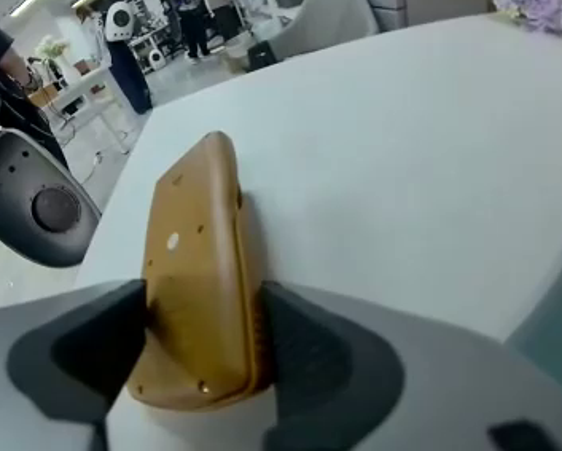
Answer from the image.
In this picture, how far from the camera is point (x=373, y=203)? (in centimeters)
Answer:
It's 15.8 cm away.
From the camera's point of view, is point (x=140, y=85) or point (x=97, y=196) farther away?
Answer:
Point (x=140, y=85) is the farther one.
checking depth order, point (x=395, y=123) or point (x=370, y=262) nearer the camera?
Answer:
The closer one is point (x=370, y=262).
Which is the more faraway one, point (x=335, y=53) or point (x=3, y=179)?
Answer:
Point (x=3, y=179) is farther.
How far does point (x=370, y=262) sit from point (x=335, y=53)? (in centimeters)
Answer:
31.8 cm
